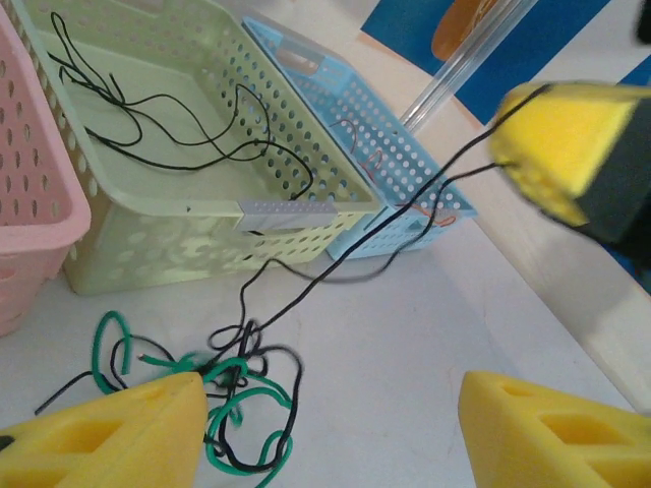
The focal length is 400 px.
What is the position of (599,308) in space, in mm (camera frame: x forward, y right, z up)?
(649, 448, -107)

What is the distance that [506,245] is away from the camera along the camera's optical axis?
2.439 ft

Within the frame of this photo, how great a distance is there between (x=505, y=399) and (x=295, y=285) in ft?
0.831

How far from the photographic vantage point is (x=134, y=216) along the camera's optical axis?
0.169m

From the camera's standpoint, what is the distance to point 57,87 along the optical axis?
17.8 centimetres

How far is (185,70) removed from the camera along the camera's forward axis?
42.9 centimetres

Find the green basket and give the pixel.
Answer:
(163,198)

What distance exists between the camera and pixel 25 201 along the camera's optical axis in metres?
0.171

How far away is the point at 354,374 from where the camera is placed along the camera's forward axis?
29.4 centimetres

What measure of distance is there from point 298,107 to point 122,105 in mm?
147

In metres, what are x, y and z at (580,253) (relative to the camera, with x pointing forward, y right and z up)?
(0.666, 0.427, -0.017)

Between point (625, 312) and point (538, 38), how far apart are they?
0.494m

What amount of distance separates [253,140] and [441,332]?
0.266 meters

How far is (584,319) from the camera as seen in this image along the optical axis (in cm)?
66.3

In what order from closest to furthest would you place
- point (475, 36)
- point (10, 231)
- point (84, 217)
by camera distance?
point (10, 231) → point (84, 217) → point (475, 36)

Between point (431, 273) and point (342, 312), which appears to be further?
point (431, 273)

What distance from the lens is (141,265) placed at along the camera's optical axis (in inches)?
8.26

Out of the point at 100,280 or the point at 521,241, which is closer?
the point at 100,280
